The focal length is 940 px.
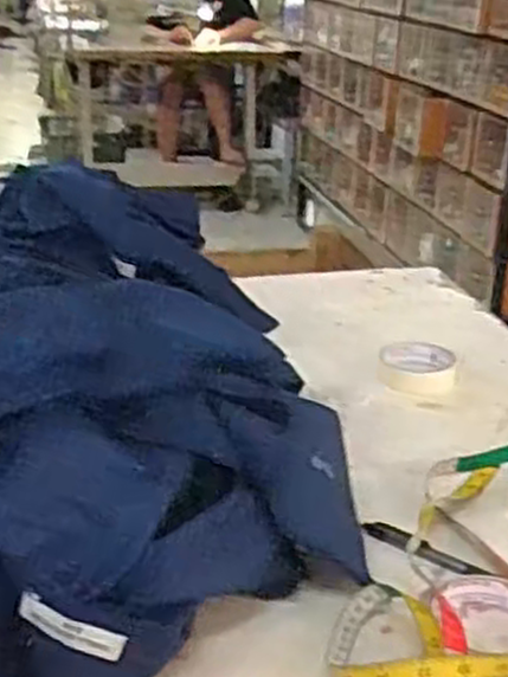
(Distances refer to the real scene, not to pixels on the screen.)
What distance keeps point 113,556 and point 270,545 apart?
111mm

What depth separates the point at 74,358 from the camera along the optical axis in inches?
25.60

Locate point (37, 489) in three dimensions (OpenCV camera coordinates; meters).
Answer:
(-0.131, 0.092, 0.576)

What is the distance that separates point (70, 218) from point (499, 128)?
5.172 ft

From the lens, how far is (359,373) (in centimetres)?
101.9

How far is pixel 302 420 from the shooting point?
2.219 feet

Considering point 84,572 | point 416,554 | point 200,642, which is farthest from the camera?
point 416,554

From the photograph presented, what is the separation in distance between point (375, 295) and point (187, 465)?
2.232 feet

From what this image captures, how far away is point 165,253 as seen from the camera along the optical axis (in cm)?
109.1

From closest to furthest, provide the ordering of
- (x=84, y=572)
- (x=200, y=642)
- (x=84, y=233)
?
(x=84, y=572)
(x=200, y=642)
(x=84, y=233)

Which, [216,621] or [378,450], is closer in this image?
[216,621]

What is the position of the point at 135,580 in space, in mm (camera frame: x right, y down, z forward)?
(-70, 145, 562)

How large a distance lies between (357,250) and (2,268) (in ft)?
2.98

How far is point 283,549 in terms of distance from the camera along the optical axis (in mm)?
627

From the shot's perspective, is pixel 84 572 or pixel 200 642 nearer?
pixel 84 572

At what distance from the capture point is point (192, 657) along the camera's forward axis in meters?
0.60

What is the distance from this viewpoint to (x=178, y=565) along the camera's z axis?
57.9 cm

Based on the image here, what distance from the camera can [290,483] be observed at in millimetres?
641

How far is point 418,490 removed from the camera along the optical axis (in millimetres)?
789

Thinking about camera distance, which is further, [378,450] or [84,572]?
[378,450]

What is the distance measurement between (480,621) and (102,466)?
0.926 feet

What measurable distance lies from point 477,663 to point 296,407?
22.0 cm

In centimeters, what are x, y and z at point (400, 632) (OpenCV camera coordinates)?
(10.0, 20.0, 62.7)
